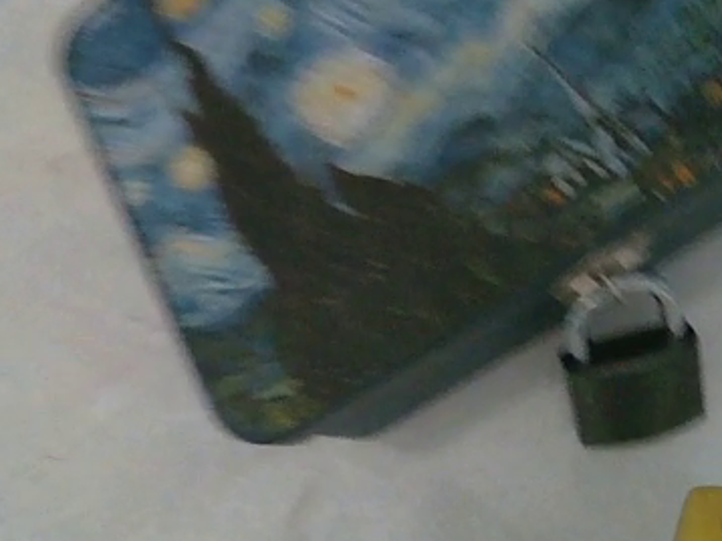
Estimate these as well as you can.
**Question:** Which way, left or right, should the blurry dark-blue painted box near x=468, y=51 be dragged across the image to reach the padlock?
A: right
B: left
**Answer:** A

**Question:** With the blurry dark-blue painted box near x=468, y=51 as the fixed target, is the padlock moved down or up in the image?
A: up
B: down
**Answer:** A

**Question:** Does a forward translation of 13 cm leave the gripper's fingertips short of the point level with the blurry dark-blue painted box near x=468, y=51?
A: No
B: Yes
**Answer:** A

